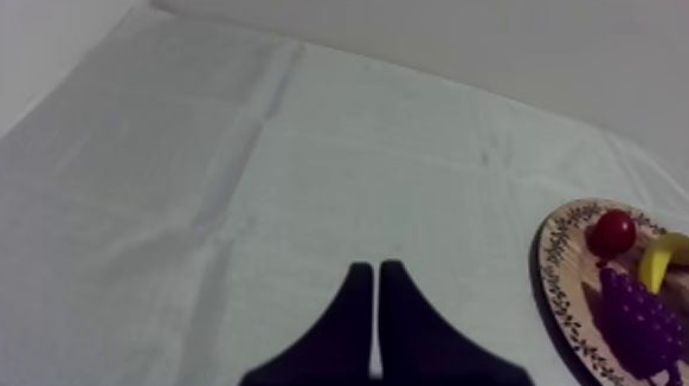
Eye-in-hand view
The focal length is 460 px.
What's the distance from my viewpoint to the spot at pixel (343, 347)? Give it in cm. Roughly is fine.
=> 8 cm
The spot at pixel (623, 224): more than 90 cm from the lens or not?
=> Nope
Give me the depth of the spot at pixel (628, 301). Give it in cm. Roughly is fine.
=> 34 cm
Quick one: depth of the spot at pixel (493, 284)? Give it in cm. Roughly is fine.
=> 38 cm
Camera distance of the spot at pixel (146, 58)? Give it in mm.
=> 528 mm
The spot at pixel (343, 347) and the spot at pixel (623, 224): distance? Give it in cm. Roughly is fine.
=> 46 cm
